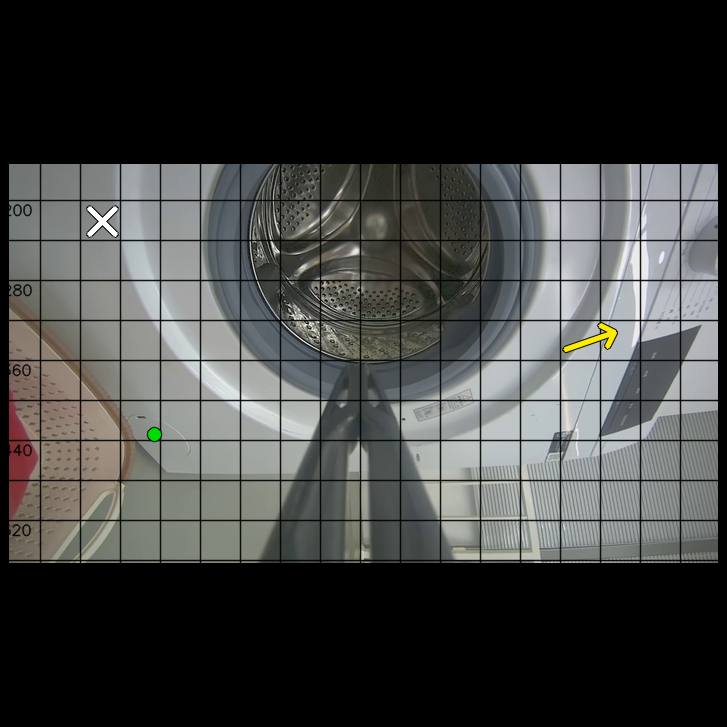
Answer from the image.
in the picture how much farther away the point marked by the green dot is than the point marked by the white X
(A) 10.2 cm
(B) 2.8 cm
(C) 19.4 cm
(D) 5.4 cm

(C) 19.4 cm

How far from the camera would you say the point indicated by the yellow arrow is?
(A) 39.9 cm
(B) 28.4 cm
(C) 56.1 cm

(B) 28.4 cm

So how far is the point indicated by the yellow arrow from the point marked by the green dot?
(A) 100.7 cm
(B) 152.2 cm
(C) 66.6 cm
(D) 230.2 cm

(C) 66.6 cm

